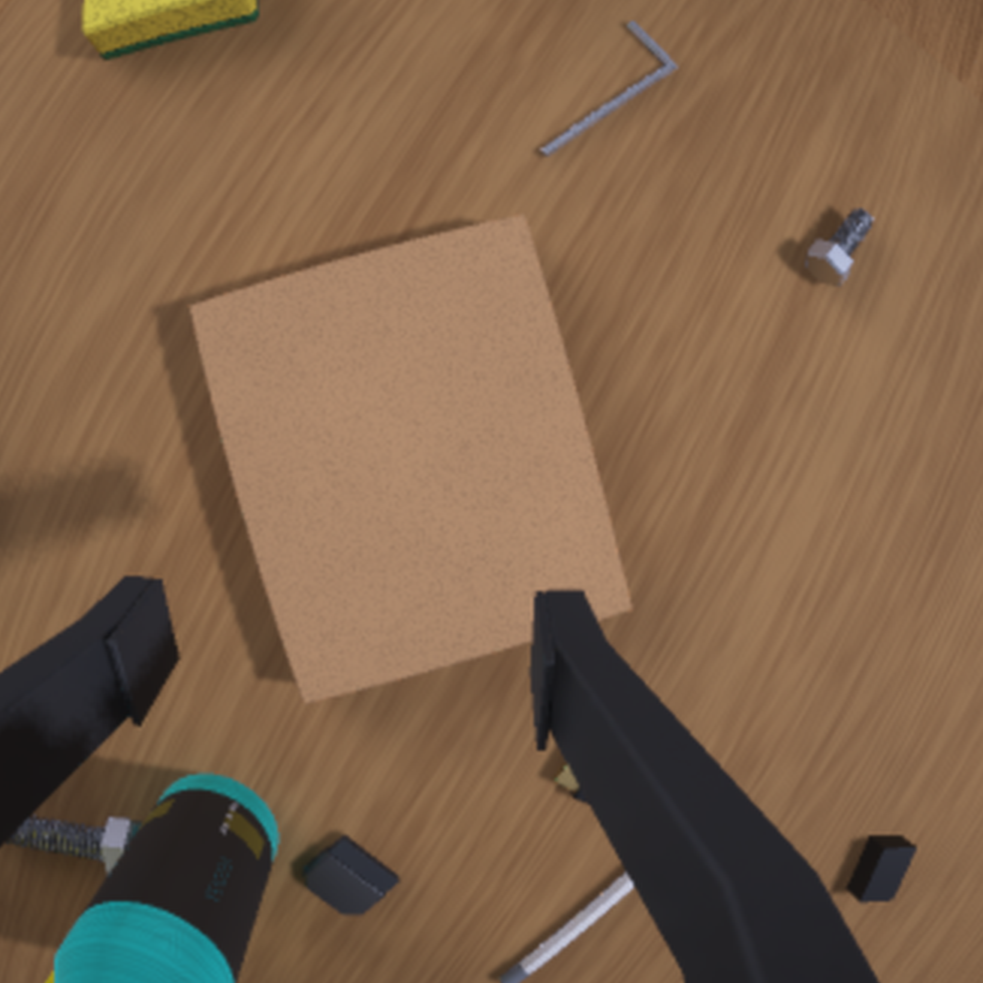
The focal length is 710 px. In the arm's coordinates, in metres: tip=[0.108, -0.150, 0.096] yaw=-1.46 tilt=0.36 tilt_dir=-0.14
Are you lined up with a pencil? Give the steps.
Pencil: pixel (568, 933)
Where the gripper would land: (371, 553)
Offset right in the picture ≈ 0.084 m
Offset up in the picture ≈ -0.180 m
Picture right, in the arm's axes = (cos(yaw), sin(yaw)) = (cos(-1.46), sin(-1.46)) = (0.111, -0.994)
Picture up, in the arm's axes = (-sin(yaw), cos(yaw)) = (0.994, 0.111)
Move = offset right · picture right + offset up · picture up = 0.084 · (0.111, -0.994) + (-0.180) · (0.994, 0.111) = (-0.170, -0.103) m
New position = tip + move = (0.108, -0.150) + (-0.170, -0.103) = (-0.062, -0.253) m
Distance to move = √((-0.170)² + (-0.103)²) = 0.199 m
Lined up (within 0.02 m)? 0.199 ≥ 0.02, so no
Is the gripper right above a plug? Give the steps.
Plug: pixel (348, 878)
Where the gripper would land: (371, 553)
Offset right in the picture ≈ -0.014 m
Offset up in the picture ≈ -0.144 m
Picture right, in the arm's axes = (cos(yaw), sin(yaw)) = (cos(-1.46), sin(-1.46)) = (0.111, -0.994)
Picture up, in the arm's axes = (-sin(yaw), cos(yaw)) = (0.994, 0.111)
Move = offset right · picture right + offset up · picture up = -0.014 · (0.111, -0.994) + (-0.144) · (0.994, 0.111) = (-0.145, -0.002) m
New position = tip + move = (0.108, -0.150) + (-0.145, -0.002) = (-0.037, -0.152) m
Distance to move = √((-0.145)² + (-0.002)²) = 0.145 m
Lined up (within 0.02 m)? 0.145 ≥ 0.02, so no
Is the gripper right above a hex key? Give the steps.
Hex key: pixel (622, 97)
Where the gripper would land: (371, 553)
Offset right in the picture ≈ 0.098 m
Offset up in the picture ≈ 0.189 m
Picture right, in the arm's axes = (cos(yaw), sin(yaw)) = (cos(-1.46), sin(-1.46)) = (0.111, -0.994)
Picture up, in the arm's axes = (-sin(yaw), cos(yaw)) = (0.994, 0.111)
Move = offset right · picture right + offset up · picture up = 0.098 · (0.111, -0.994) + 0.189 · (0.994, 0.111) = (0.199, -0.076) m
New position = tip + move = (0.108, -0.150) + (0.199, -0.076) = (0.307, -0.226) m
Distance to move = √(0.199² + (-0.076)²) = 0.213 m
Lined up (within 0.02 m)? 0.213 ≥ 0.02, so no
